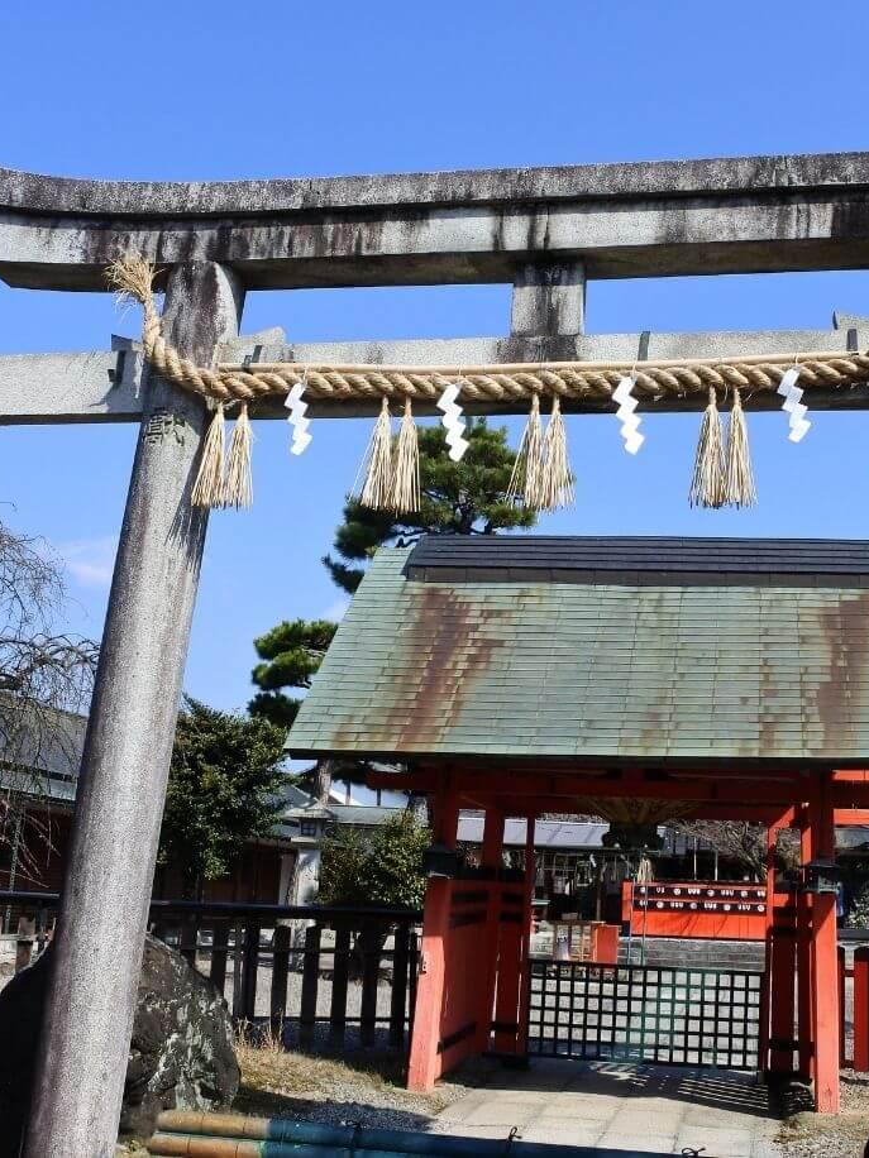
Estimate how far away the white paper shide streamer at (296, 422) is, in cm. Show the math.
Endpoints: (294, 383), (302, 455)
Real span ≈ 28.3 cm
Span in the image = √((302 − 294)² + (455 − 383)²) = 72 px
Focal length ≈ 1230 px
Depth = focal length × real span / span in the image = 1230 × 28.3 / 72 = 483.5 cm
